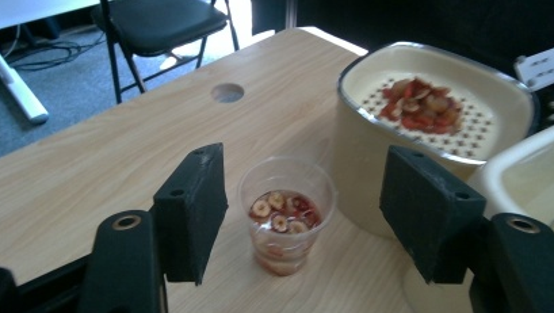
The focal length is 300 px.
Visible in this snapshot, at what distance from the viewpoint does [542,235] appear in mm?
62

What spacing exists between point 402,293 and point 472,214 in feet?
0.728

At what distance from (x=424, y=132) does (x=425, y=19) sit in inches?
45.08

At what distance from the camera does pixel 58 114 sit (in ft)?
4.244

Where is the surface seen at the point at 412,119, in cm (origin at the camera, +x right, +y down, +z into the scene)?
(11.4, -3.1, 24.5)

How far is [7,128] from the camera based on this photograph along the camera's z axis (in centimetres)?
123.4

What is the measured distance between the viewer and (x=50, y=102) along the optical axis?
4.417 ft

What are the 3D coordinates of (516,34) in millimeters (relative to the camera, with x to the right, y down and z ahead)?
(799, -407, 971)

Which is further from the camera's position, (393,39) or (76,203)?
(393,39)

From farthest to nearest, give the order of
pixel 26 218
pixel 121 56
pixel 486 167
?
pixel 121 56 → pixel 26 218 → pixel 486 167

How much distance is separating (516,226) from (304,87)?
40.9 centimetres

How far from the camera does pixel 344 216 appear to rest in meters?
0.305

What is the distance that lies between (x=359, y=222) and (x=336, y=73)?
28.0 cm

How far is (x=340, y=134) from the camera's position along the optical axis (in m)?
0.255

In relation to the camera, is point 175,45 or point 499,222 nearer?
point 499,222

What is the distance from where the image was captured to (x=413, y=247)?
8.5 cm

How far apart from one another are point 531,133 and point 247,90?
0.340 meters

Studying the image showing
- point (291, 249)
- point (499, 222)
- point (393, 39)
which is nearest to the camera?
point (499, 222)

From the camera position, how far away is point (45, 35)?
1630 millimetres

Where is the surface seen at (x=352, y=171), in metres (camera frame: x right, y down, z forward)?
(0.068, 0.013, 0.261)

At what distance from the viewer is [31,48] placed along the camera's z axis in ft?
5.246

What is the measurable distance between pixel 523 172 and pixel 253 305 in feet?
0.709

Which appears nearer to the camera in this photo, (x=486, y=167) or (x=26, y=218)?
(x=486, y=167)
